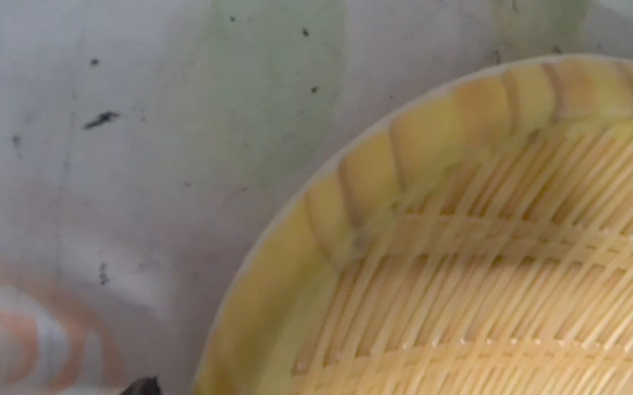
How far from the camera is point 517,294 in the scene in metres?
0.11

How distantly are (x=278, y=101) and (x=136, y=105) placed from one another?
0.02m

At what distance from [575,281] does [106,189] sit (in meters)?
0.10

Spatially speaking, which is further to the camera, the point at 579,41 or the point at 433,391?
the point at 433,391

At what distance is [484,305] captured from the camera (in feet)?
0.36

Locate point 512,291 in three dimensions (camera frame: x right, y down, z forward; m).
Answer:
(0.042, 0.019, 0.110)

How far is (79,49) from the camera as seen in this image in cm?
8.5

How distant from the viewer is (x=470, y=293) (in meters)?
0.11

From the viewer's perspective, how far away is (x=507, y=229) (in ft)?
0.33

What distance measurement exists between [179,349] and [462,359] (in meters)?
0.06

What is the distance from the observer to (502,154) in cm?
9.1

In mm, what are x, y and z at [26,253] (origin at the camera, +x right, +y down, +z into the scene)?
(-46, 7, 100)

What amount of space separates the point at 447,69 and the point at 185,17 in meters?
0.05

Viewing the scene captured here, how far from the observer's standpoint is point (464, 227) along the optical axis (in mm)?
100

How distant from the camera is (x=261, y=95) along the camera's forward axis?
0.09 metres

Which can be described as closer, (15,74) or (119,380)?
(15,74)

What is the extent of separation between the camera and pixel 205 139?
94 millimetres

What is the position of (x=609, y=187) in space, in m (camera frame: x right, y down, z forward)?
(0.059, -0.002, 0.098)

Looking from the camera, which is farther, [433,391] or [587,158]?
[433,391]

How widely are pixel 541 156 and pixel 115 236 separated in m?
0.08

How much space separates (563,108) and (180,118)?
0.206 ft
